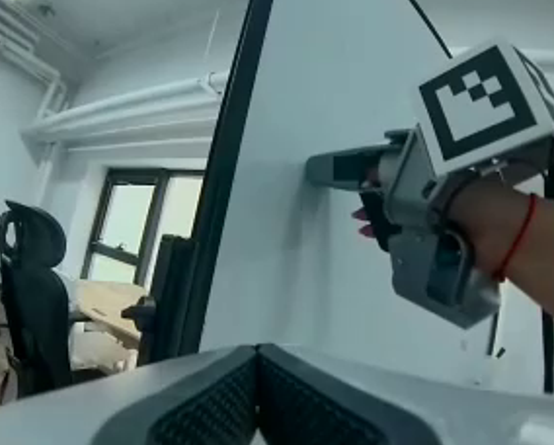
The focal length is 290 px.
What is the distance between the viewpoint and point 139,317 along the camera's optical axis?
7.82 inches

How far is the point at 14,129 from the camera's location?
2638mm

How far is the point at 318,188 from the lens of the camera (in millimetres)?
300

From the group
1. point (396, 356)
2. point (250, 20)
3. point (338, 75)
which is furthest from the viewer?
point (396, 356)

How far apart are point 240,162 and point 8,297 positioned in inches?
46.13

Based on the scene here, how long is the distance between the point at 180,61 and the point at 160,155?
876mm

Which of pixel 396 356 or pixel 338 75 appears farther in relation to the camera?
pixel 396 356

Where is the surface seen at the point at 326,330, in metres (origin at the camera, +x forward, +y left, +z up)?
(0.313, -0.054, -0.117)

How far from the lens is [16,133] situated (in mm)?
2668

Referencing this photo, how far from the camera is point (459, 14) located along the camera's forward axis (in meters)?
1.447

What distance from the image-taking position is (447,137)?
0.159m

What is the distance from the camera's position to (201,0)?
2130 mm

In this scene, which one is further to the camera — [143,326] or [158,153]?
[158,153]

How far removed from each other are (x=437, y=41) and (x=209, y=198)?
2.379 feet

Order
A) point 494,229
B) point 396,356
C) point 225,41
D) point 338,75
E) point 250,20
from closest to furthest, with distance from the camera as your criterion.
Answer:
point 494,229, point 250,20, point 338,75, point 396,356, point 225,41

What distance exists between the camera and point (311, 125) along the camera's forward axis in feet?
0.963

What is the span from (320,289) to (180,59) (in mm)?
2667

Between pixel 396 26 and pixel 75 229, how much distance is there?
336.2 centimetres

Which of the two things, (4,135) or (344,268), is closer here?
(344,268)

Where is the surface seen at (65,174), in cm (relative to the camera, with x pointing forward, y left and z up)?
(296.2, 251.6, 52.8)

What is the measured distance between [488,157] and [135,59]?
3.400 metres

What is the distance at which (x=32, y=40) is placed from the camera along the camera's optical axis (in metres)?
2.325

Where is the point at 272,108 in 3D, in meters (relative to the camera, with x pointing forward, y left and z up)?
(0.257, 0.003, 0.105)
